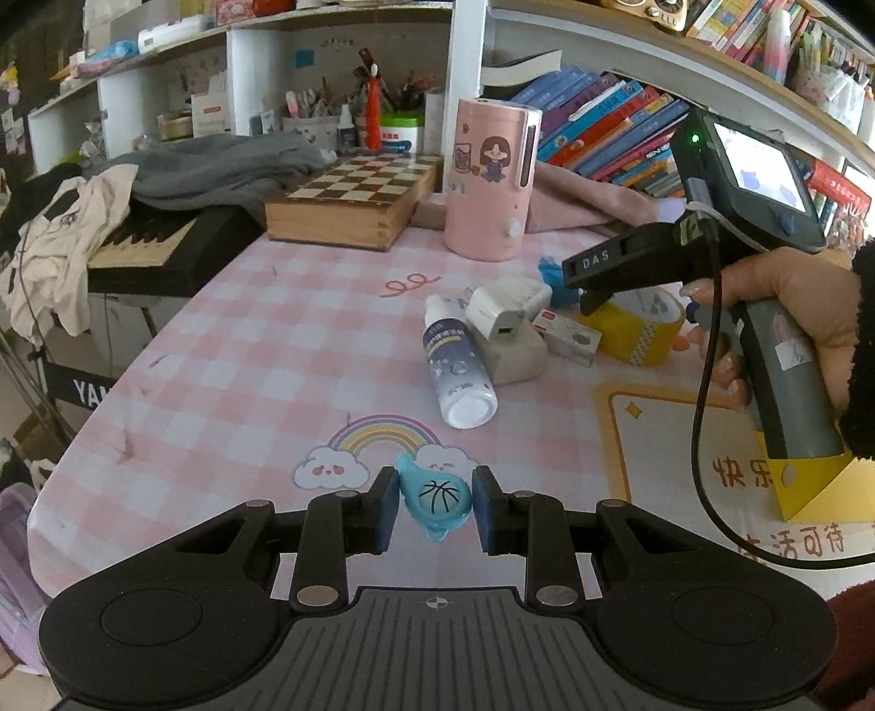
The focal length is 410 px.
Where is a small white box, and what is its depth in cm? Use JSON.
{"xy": [566, 337], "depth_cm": 29.8}
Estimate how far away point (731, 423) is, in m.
0.26
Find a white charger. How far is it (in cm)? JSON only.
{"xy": [506, 309], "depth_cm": 25.5}
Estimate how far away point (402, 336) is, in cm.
30.8
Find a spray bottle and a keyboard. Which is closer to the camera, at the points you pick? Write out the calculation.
Spray bottle: at (457, 372), depth ≈ 23.8 cm
Keyboard: at (153, 252), depth ≈ 37.8 cm
Compare the depths: 23.8 < 37.8
Answer: spray bottle
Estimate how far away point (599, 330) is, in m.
0.31
